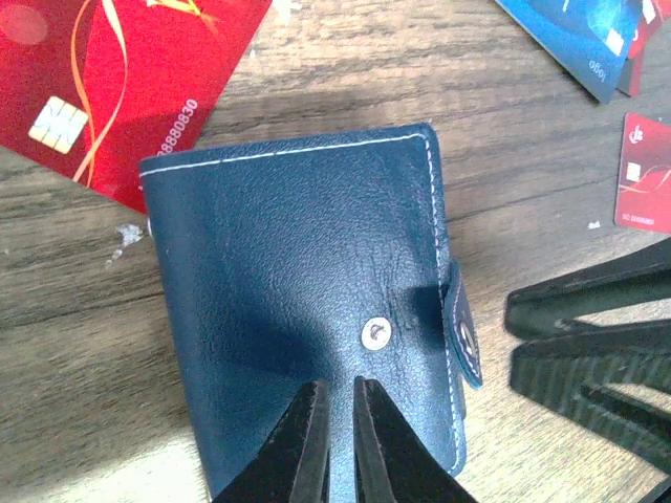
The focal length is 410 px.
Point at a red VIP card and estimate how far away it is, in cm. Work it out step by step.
Position in the image: (644, 186)
Edge pixels: (643, 117), (643, 228)
Size in pixels = 228 - 117 = 111 px
True size ≈ 5.5 cm
Depth = focal length * true size / size in pixels = 410 * 5.5 / 111 = 20.3 cm
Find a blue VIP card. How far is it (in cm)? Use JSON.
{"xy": [588, 34], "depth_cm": 17.4}
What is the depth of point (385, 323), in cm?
10.9
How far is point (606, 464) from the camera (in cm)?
20.4
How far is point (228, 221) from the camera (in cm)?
9.4
